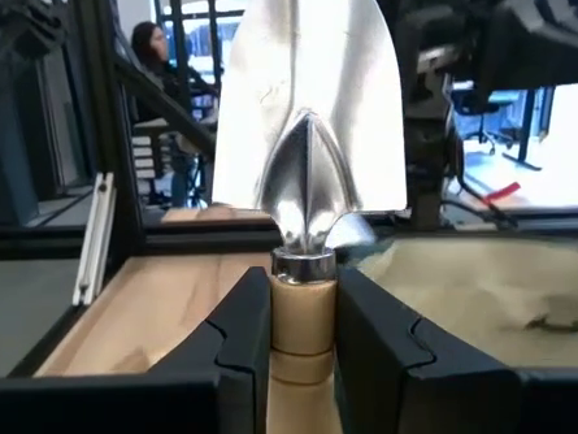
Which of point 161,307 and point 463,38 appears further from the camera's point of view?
point 161,307

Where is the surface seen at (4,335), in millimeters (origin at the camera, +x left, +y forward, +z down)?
(255, 363, 106)

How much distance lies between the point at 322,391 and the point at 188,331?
0.290 meters

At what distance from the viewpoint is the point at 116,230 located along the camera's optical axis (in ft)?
1.630

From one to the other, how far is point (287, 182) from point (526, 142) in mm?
4801

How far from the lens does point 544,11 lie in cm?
27.4

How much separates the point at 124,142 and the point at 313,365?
0.441 metres

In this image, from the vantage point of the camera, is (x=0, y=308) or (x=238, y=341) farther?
(x=0, y=308)

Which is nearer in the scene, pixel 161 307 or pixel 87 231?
pixel 161 307

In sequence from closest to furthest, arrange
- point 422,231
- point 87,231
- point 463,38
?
point 463,38, point 87,231, point 422,231

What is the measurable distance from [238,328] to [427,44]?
245 mm

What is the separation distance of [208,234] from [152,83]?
19.2 centimetres

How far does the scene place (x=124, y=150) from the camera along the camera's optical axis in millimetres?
475

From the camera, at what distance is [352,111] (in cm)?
9.5

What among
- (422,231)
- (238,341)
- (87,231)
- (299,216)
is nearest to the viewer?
(238,341)

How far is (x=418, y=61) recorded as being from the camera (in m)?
0.263

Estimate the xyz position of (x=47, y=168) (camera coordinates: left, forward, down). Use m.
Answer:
(1.947, 3.300, -0.392)

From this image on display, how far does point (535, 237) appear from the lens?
0.509 m

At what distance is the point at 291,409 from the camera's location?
0.317ft

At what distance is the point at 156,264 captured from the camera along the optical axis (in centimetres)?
49.4

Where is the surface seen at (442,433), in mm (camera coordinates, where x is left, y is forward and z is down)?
(-19, 53, 27)

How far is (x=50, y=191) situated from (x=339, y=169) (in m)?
3.808

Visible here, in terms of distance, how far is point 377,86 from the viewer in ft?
0.314
